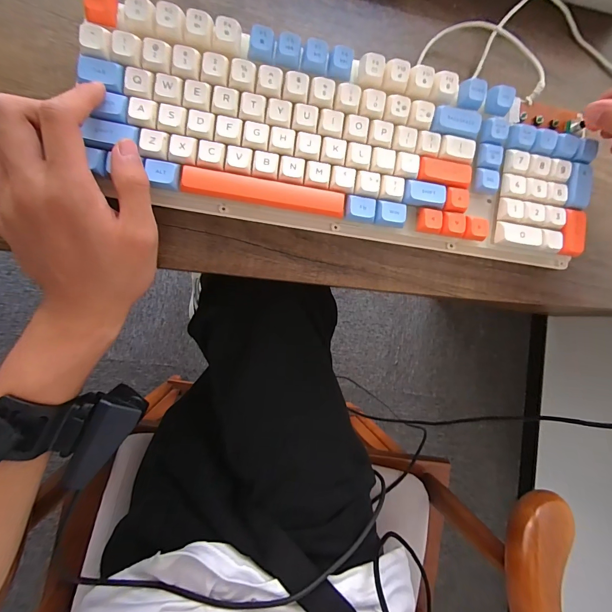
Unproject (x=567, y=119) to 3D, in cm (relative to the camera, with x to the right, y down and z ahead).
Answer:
(21.9, -15.7, 27.8)

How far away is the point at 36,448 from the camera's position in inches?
8.36

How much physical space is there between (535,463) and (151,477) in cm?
120.1

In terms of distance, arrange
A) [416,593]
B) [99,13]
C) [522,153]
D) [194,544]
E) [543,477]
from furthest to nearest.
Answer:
[543,477] > [416,593] > [194,544] > [522,153] > [99,13]

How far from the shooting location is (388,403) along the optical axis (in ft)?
3.44

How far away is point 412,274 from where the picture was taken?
10.81 inches

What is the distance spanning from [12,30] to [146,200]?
171 mm

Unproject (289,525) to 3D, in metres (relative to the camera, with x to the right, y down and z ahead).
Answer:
(-0.017, 0.216, 0.339)

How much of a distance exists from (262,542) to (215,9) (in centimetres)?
47.4

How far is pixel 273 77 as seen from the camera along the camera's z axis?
8.79 inches

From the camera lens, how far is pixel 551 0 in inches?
11.61

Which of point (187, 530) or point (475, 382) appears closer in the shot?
point (187, 530)

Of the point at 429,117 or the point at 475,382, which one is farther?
the point at 475,382

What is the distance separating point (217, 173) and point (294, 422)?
25.4 centimetres

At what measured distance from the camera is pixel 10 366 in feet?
0.68

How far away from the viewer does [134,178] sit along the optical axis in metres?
0.20

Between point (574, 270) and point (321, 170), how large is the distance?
251mm

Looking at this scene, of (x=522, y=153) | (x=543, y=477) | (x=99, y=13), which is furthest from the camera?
(x=543, y=477)

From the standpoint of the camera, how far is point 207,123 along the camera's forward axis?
0.725ft

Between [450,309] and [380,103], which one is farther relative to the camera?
[450,309]

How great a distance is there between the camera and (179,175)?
21.9cm

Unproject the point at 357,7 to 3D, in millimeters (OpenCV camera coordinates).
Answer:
(44, -253, 273)

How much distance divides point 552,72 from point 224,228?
13.33 inches
